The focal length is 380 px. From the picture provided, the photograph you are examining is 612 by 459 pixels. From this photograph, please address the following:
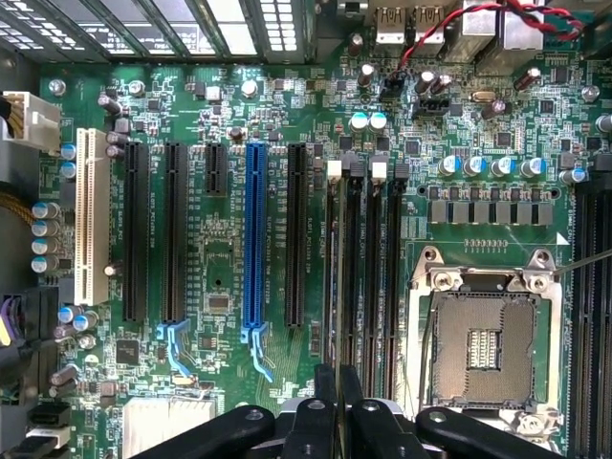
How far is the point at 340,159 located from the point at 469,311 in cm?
10.0

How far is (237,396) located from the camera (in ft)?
0.638

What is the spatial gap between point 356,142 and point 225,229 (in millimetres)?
80

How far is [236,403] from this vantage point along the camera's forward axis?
7.66 inches

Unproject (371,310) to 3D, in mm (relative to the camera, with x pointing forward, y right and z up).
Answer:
(189, 33, -38)

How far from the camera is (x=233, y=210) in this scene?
0.636 feet

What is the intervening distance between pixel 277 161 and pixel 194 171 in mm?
43

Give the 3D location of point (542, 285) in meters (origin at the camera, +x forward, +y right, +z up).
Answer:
(0.182, 0.116, -0.025)

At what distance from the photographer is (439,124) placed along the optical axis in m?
0.190

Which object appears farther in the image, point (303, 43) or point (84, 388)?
point (84, 388)

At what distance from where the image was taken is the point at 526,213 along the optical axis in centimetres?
18.2

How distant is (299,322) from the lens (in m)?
0.187

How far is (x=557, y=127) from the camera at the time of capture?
188 millimetres

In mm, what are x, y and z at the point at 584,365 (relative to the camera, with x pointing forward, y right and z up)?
(186, 139, -66)

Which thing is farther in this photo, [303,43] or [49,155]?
[49,155]

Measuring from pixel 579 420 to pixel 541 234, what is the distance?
0.094m

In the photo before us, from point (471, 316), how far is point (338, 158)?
0.104m

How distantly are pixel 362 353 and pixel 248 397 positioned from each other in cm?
6.4

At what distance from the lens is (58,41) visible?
174mm

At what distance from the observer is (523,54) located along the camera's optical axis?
0.537ft
